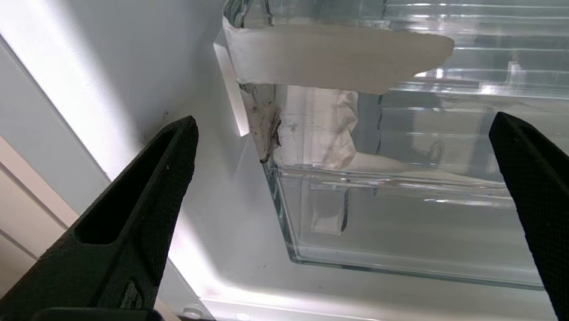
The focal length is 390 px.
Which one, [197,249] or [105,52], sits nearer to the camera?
[105,52]

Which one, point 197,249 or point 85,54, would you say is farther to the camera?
point 197,249

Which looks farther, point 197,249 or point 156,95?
point 197,249

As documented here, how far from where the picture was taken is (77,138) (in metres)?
0.12

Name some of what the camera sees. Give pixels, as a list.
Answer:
- fridge drawer (419, 222)

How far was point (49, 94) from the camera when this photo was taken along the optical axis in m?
0.11

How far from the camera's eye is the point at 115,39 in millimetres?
111

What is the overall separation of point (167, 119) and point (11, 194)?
12.9 cm

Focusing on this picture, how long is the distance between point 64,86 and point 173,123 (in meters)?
0.03

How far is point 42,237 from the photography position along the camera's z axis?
24.4 cm

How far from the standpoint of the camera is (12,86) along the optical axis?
0.11m

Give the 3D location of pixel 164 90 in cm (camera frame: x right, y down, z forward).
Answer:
(-3.9, -2.3, 12.9)

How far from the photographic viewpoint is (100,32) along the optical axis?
106mm

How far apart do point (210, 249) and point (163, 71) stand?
89mm

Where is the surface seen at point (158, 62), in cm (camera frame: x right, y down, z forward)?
(-4.1, -3.2, 12.7)

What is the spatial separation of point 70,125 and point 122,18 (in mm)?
35

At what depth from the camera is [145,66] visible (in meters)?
0.12

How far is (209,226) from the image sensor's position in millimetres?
176
